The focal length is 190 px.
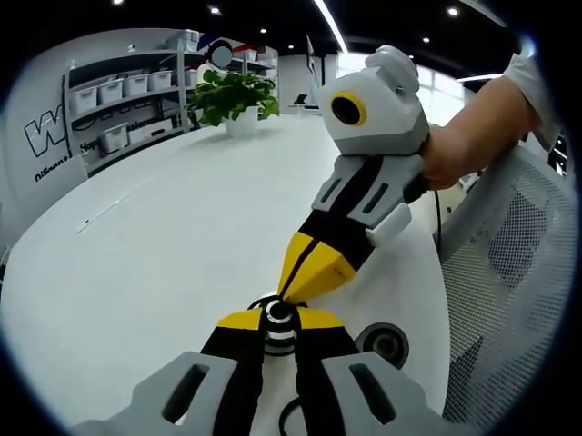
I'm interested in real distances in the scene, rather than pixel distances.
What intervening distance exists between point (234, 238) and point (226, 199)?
0.10m

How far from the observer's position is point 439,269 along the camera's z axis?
165 mm

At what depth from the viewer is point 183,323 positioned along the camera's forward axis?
126 millimetres

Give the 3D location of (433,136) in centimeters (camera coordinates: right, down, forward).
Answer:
(12.2, -7.1, 11.5)

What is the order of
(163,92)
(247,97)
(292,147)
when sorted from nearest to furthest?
(292,147), (247,97), (163,92)

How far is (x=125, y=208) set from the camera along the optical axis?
0.927 ft

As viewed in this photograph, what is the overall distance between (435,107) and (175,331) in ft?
18.20

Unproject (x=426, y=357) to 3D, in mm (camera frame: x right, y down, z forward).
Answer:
(110, 107, 93)

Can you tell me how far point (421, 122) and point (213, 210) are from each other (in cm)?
26.4

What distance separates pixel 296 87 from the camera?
407.1 cm

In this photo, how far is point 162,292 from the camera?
149 millimetres

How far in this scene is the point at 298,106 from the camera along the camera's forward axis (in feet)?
5.25

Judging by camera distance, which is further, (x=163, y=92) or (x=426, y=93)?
(x=426, y=93)

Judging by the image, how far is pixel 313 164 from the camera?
40.9 centimetres

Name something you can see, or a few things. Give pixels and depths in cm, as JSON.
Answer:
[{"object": "metal wheel", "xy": [279, 328], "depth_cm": 11.4}]

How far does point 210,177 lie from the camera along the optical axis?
1.200 feet

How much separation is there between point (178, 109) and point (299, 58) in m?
3.58

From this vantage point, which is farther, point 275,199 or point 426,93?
point 426,93
